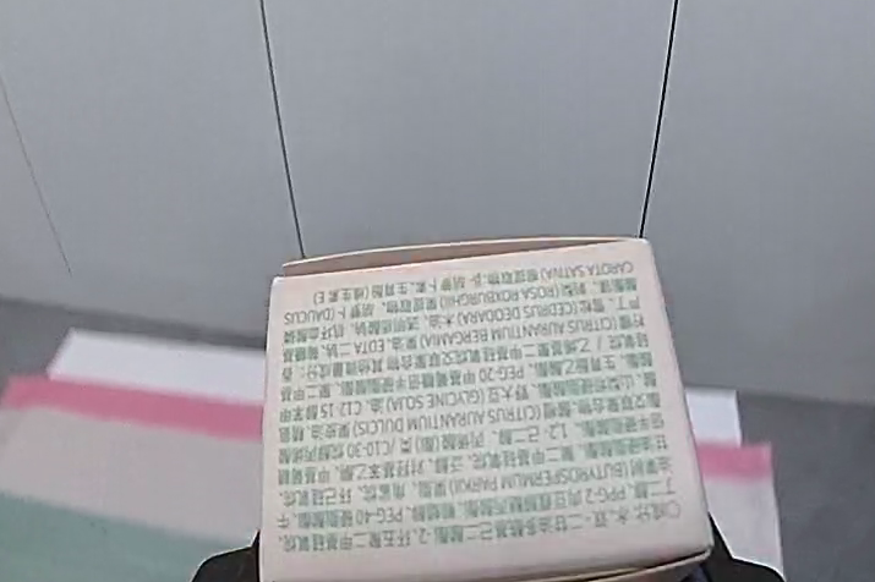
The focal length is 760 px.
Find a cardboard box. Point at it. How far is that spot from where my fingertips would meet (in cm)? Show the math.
Where the fingertips would meet: pixel (489, 510), depth ≈ 12.9 cm
Cardboard box: pixel (476, 426), depth ≈ 9.3 cm
Forward = object depth − fingertip depth = 9.3 − 12.9 = -3.6 cm
Right of the fingertips ≈ -0.2 cm
Down from the fingertips ≈ -2.1 cm
Total distance = √(forward² + right² + down²) = √((-3.6)² + (-0.2)² + (-2.1)²) = 4.2 cm
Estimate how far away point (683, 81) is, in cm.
79.9
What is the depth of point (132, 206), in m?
1.047
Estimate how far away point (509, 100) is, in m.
0.850
